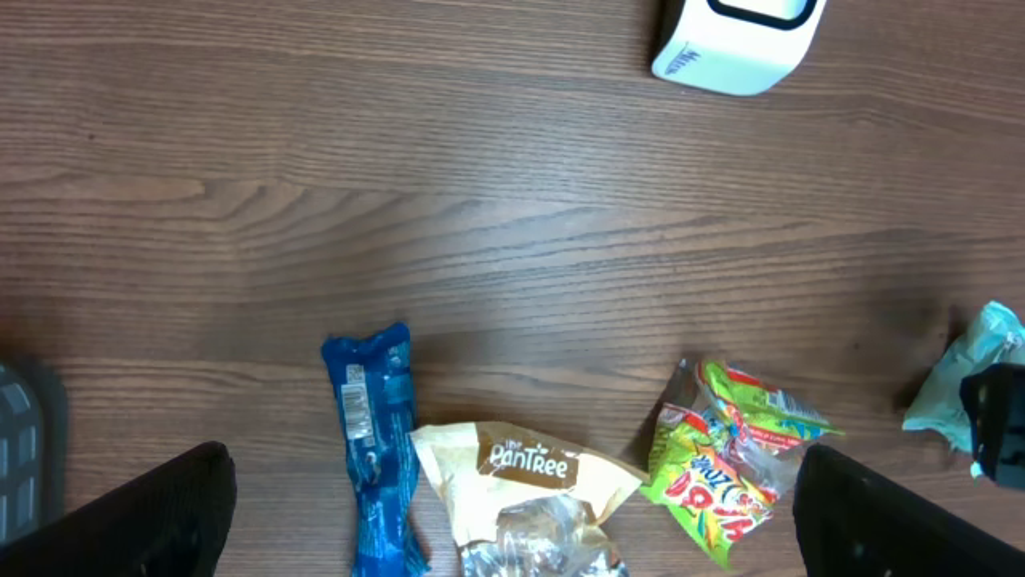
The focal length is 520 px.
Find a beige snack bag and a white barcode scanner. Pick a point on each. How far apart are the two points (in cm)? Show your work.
Beige snack bag: pixel (532, 489), depth ≈ 34.5 cm
White barcode scanner: pixel (734, 40), depth ≈ 32.7 cm
Gap in the image plane ≈ 31.7 cm
Depth gap = 34.5 − 32.7 = 1.8 cm
Total distance = √(gap in the image plane² + depth gap²) = √(31.7² + 1.8²) = 31.8 cm
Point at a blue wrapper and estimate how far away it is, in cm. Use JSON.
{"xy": [369, 363], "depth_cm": 34.8}
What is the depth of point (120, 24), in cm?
33.7
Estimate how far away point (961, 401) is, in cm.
35.9
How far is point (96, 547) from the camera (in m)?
0.06
